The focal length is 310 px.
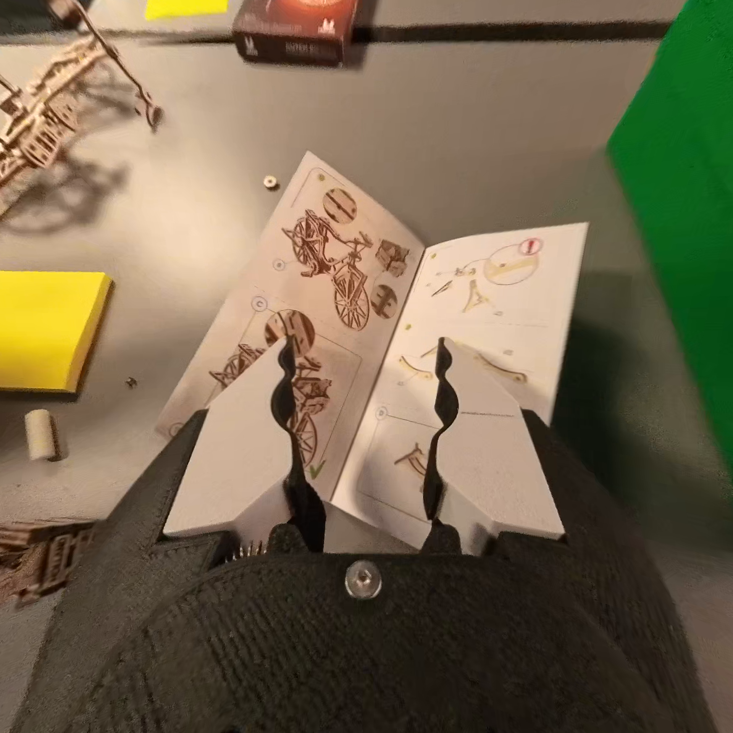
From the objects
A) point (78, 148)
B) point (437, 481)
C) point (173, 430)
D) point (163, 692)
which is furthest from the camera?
point (78, 148)

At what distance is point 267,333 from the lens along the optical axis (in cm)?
15.1

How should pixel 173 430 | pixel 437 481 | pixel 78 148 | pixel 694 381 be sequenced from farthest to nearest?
pixel 78 148 → pixel 694 381 → pixel 173 430 → pixel 437 481

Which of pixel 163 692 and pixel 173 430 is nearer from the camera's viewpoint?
pixel 163 692

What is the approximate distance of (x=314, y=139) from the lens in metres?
0.236

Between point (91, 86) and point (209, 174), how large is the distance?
0.157 metres

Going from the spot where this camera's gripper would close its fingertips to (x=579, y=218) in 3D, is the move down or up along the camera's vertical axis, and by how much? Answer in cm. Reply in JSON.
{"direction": "up", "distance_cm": 8.6}

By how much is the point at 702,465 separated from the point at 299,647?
0.213 metres

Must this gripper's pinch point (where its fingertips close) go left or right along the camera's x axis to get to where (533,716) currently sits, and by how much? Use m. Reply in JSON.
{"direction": "right", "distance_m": 0.021}

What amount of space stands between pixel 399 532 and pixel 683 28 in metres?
0.290

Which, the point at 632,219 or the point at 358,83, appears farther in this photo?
the point at 358,83

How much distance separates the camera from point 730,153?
0.462ft

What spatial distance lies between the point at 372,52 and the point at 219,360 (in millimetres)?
303

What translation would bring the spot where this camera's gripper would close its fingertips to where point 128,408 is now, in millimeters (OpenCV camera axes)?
(-137, 38, 24)

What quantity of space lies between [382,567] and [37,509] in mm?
213

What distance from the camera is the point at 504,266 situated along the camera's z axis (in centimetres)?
15.5

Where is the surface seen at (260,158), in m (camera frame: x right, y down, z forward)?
(-0.081, -0.158, 0.233)

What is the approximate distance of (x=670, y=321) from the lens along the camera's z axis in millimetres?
181

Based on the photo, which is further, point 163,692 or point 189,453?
point 189,453

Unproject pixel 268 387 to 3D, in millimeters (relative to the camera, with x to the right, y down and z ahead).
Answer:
(-32, 7, 101)

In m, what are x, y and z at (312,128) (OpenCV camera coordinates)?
(-0.043, -0.186, 0.240)

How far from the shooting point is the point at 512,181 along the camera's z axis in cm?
21.7

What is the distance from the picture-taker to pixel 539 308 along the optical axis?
135mm

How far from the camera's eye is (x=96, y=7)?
11.79 inches

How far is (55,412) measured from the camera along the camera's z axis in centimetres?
17.9

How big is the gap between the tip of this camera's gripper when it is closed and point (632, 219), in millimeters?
201

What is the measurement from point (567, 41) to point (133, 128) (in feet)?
1.200
